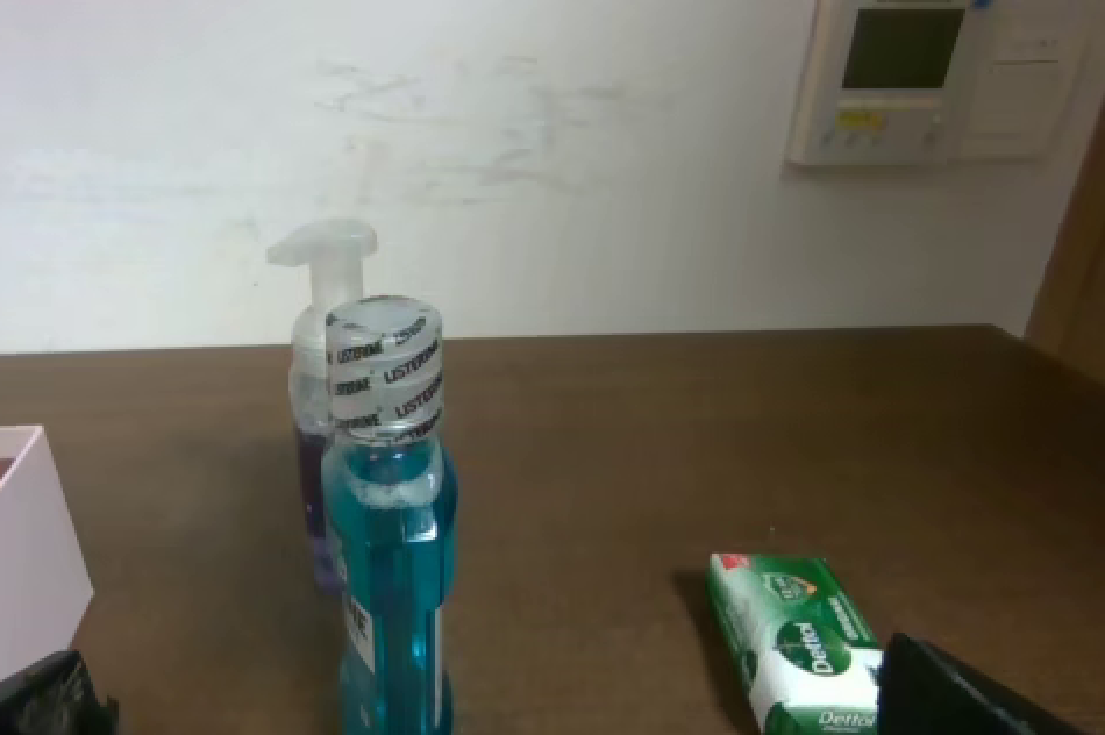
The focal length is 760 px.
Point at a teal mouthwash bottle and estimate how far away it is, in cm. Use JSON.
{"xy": [387, 466], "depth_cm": 20.4}
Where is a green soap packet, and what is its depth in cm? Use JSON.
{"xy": [806, 650], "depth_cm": 28.9}
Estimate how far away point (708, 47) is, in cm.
55.4
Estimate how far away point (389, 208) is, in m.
0.59
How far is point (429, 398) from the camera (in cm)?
20.5
